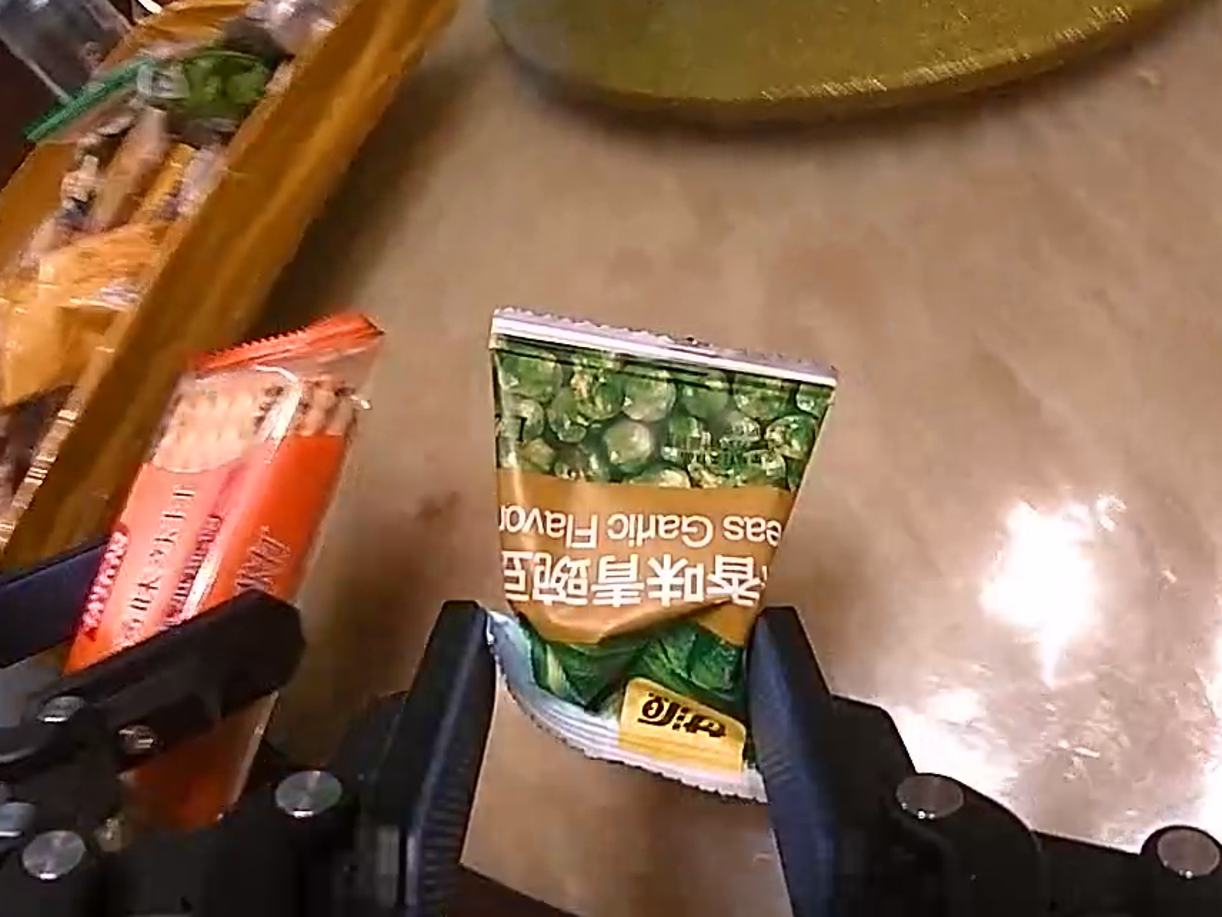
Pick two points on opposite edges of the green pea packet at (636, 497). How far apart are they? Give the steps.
True span ≈ 5.9 cm
Edges: (588, 755), (667, 336)
Span in pixels = √((667 - 588)² + (755 - 336)²) = 426 px
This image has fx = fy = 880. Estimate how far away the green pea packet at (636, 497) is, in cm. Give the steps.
Distance from the camera = focal length · true span / span in pixels = 880 · 5.9 / 426 = 12.2 cm
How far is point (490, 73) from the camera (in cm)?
34.8
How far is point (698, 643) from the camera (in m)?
0.112
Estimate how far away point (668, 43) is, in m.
0.276
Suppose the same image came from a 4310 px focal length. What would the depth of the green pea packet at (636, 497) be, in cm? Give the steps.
Distance from the camera = focal length · true span / span in pixels = 4310 · 5.9 / 426 = 59.7 cm
